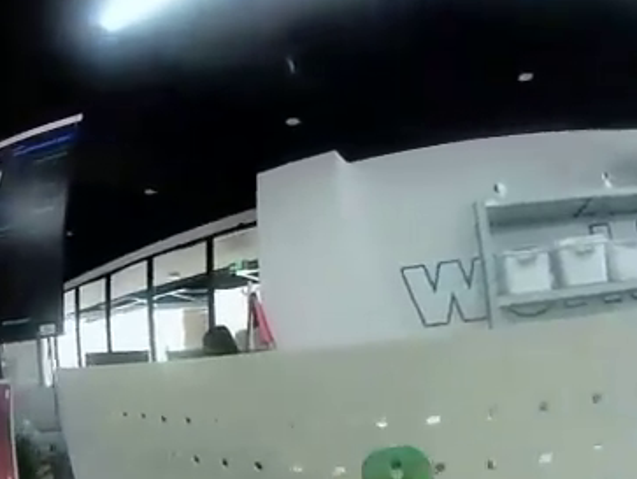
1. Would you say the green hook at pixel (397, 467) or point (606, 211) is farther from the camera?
point (606, 211)
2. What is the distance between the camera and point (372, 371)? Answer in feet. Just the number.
0.5
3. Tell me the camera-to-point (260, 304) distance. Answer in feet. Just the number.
9.4
